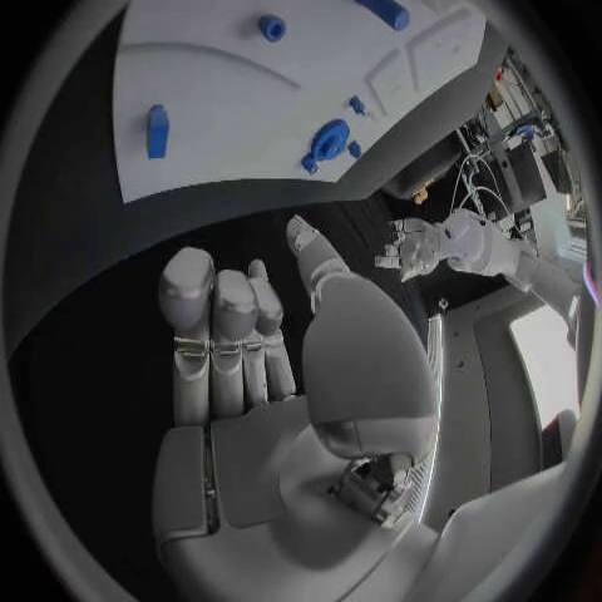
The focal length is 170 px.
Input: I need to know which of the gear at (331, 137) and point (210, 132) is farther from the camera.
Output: The gear at (331, 137) is the farther one.
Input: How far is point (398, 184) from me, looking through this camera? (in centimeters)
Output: Looks like 104.2 cm.
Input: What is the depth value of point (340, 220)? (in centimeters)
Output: Point (340, 220) sits about 120.5 cm away.
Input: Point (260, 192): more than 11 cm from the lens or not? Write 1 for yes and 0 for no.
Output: 1
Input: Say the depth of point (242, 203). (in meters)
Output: Looks like 0.248 m.
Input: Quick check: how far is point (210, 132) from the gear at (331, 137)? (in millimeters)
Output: 152 mm
